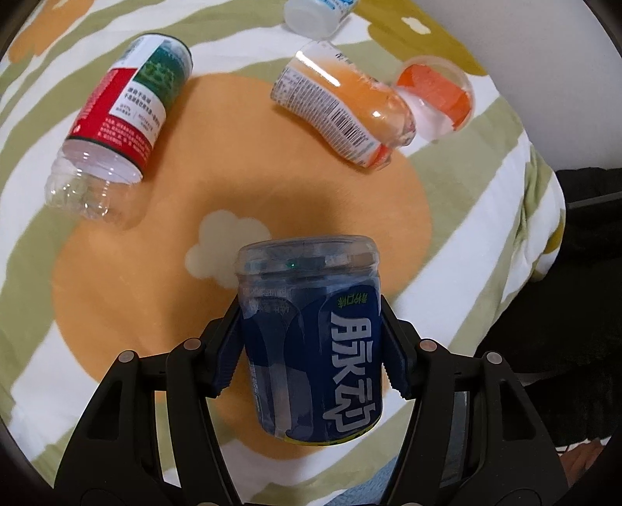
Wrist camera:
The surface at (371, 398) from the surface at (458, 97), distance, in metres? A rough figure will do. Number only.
0.24

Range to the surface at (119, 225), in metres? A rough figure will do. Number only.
0.12

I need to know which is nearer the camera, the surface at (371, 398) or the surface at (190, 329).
surface at (371, 398)

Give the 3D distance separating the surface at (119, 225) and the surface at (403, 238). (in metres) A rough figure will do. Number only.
0.20

